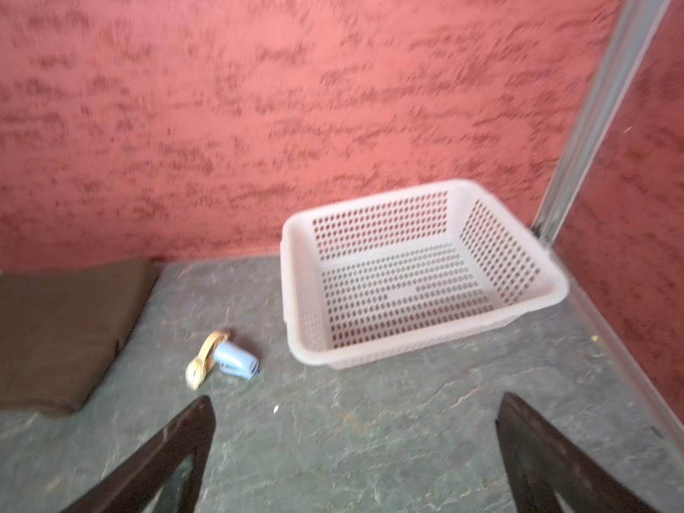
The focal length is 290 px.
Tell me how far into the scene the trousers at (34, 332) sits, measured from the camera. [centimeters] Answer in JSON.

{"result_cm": 48}

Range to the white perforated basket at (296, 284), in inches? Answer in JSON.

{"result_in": 16}

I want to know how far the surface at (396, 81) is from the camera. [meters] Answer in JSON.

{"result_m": 0.41}

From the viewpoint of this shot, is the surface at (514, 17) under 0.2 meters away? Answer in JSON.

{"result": false}

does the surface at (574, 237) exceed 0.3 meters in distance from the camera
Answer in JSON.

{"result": true}

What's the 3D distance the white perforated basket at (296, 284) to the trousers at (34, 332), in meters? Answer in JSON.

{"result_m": 0.44}

